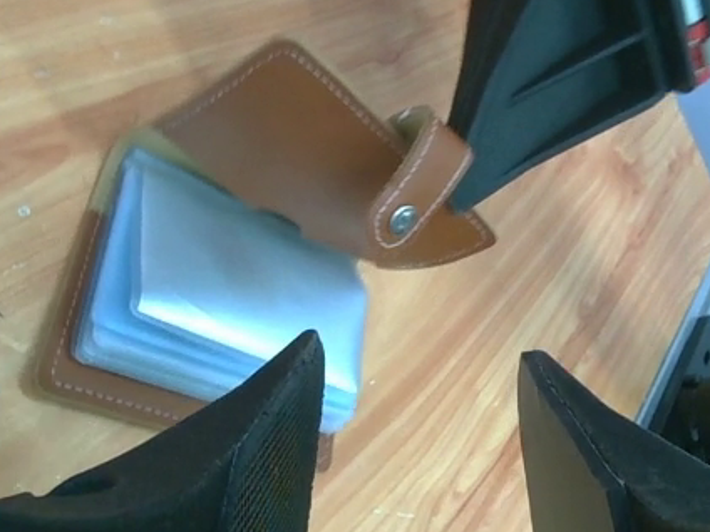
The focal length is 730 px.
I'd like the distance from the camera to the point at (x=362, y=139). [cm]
approximately 20.5cm
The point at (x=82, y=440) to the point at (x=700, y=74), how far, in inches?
approximately 8.6in
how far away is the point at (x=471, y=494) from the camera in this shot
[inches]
approximately 12.1in
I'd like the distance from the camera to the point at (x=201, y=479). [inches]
approximately 3.2in
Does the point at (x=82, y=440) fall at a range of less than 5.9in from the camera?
no
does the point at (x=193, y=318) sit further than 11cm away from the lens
yes
